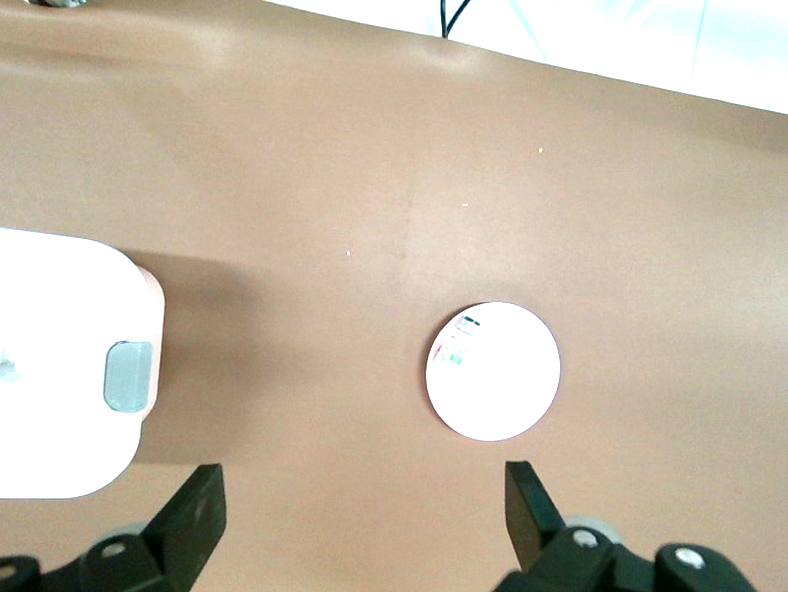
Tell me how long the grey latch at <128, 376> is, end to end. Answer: around 0.066 meters
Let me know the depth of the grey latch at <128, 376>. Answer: around 0.434 meters
